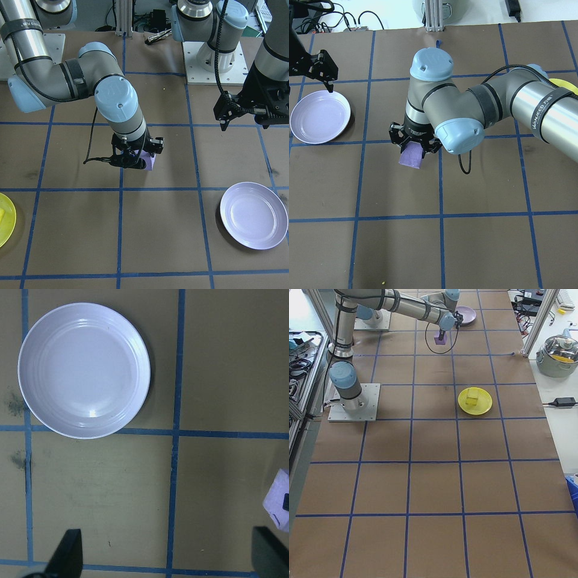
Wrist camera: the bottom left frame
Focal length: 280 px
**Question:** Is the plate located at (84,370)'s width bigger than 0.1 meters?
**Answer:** yes

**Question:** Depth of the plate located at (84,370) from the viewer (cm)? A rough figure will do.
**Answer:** 43 centimeters.

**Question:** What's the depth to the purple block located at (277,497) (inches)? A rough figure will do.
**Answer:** It's roughly 15 inches from the lens.

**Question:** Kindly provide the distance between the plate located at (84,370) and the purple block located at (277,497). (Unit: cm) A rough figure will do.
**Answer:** Roughly 34 centimeters.

